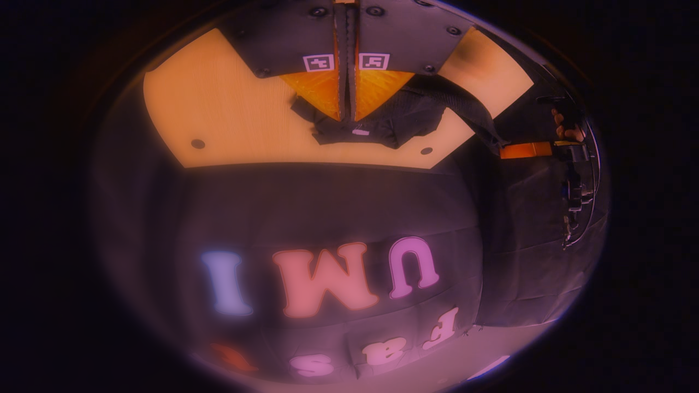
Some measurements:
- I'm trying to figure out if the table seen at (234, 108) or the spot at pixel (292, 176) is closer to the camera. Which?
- the table seen at (234, 108)
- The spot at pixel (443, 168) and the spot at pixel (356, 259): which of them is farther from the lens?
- the spot at pixel (443, 168)
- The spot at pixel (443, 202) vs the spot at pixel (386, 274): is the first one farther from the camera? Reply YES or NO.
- YES
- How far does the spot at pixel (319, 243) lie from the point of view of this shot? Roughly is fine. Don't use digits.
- sixty centimetres
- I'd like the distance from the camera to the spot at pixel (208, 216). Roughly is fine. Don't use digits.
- forty-nine centimetres
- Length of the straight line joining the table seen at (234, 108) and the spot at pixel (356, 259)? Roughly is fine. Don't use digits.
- sixty-eight centimetres
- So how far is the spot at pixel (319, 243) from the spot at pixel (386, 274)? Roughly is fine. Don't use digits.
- thirty-one centimetres
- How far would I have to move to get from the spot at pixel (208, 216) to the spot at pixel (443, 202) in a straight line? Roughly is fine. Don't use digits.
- one hundred eleven centimetres
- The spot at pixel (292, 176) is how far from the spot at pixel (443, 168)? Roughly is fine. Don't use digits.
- eighty-seven centimetres
